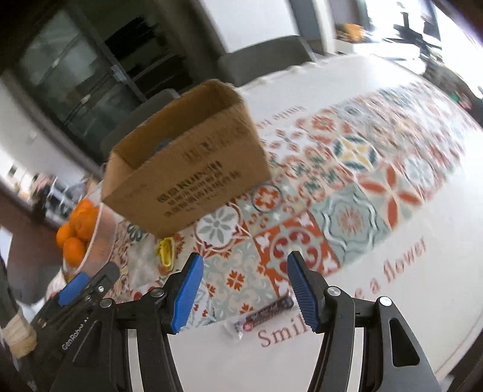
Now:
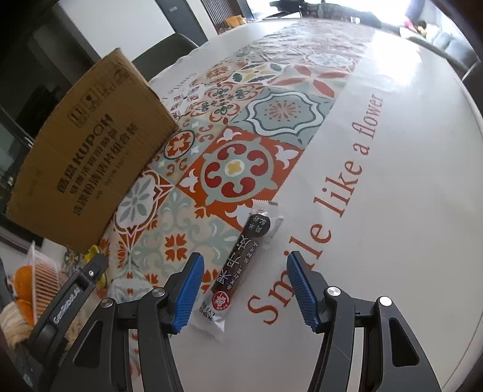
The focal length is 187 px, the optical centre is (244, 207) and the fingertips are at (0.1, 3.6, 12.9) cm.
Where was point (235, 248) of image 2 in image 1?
[270, 305]
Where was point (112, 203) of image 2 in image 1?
[197, 215]
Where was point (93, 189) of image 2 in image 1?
[186, 205]
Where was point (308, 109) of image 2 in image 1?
[367, 232]
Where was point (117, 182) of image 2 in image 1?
[207, 205]
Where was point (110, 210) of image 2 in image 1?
[194, 218]
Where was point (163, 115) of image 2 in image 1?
[263, 169]
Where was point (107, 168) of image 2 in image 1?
[203, 195]
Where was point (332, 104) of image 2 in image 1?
[387, 237]
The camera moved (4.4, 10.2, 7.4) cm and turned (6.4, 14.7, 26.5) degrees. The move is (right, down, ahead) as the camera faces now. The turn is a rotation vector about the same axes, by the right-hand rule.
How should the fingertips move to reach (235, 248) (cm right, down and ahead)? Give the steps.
In image 1: (270, 305)
Lens distortion: too large to triangulate
Depth ~ 12.4 cm
Right of the camera = (x - centre x) * depth / focal length = (235 - 244) * 12.4 / 187 = -0.6 cm
Down from the camera = (y - centre y) * depth / focal length = (248 - 207) * 12.4 / 187 = 2.7 cm
From the fingertips = (right, down, depth) - fingertips = (-0.6, 2.7, 12.4) - (0.1, 3.6, 12.9) = (-0.7, -0.9, -0.5) cm
Between the fingers? yes
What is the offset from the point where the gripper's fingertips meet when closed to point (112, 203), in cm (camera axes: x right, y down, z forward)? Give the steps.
In image 1: (197, 215)
Lens distortion: significant, but it mostly cancels in the depth
Without the rotation = (197, 215) rotated by (-6.4, -14.7, -26.5) degrees = (157, 272)
Parallax in y = 272 - 203 = 69 px
Pixels from centre = 272 - 207 = 65 px
Depth = (focal length * move down - pixels from centre * move ahead) / parallax = (187 * 10.2 - 65 * 7.4) / 69 = (1907.4 - 481) / 69 = 1426.4 / 69 = 20.7 cm
Right of the camera ~ -17.8 cm
Down from the camera ~ -0.6 cm
From the fingertips = (right, down, depth) - fingertips = (-17.8, -0.6, 20.7) - (0.1, 3.6, 12.9) = (-17.9, -4.2, 7.8) cm
Between the fingers? no
